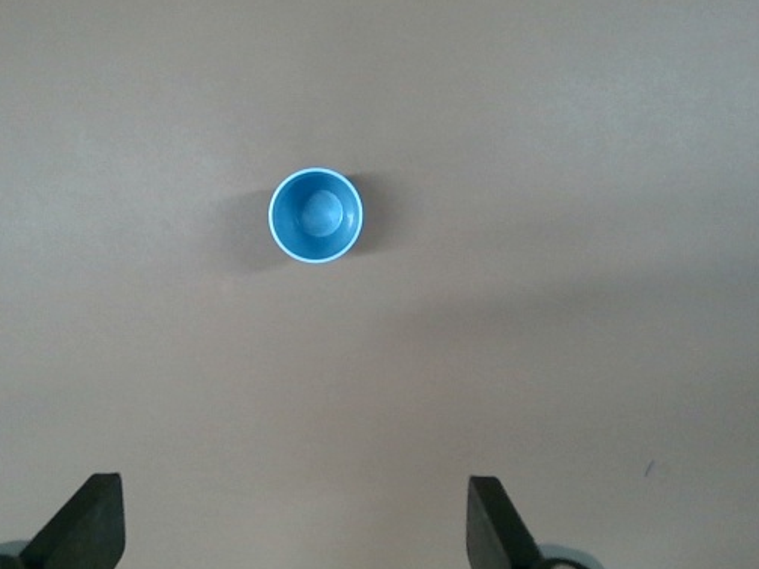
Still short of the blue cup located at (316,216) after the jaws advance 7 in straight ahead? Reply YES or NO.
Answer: YES
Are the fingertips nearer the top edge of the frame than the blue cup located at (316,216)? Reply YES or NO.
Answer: NO
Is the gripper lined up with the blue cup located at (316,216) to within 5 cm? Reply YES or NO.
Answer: NO
